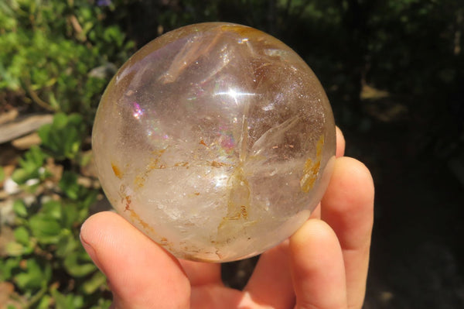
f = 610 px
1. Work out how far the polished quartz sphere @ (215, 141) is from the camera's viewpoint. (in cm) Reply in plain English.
The z-distance from the camera to the polished quartz sphere @ (215, 141) is 17.1 cm.
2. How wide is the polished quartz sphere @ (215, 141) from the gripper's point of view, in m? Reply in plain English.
The true width of the polished quartz sphere @ (215, 141) is 0.069 m.
